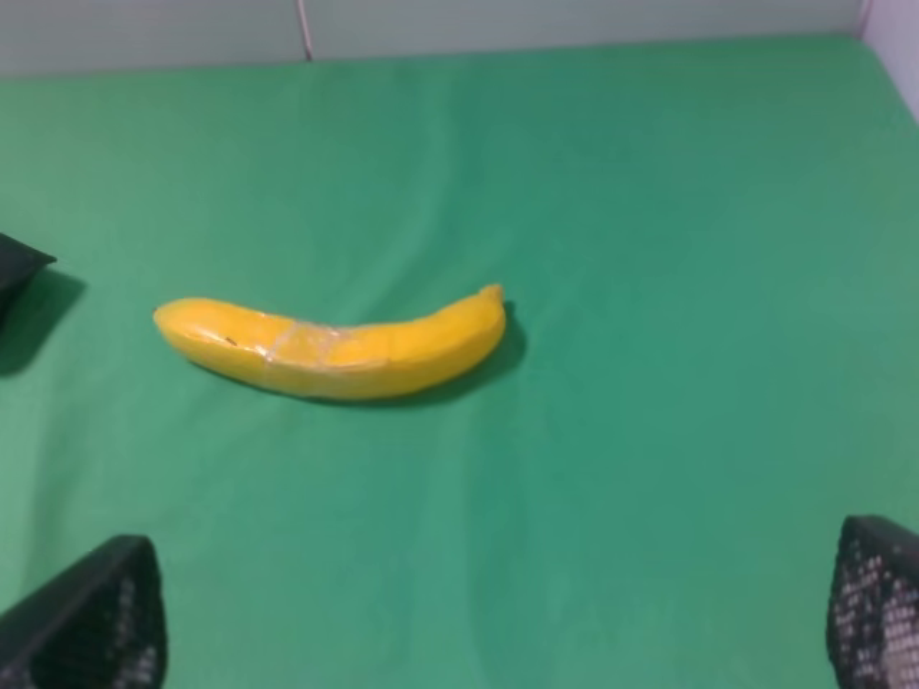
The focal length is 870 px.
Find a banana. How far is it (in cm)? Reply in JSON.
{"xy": [273, 352], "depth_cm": 44.2}
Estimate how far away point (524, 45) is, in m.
0.657
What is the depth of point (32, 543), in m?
0.405
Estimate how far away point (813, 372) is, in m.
0.462
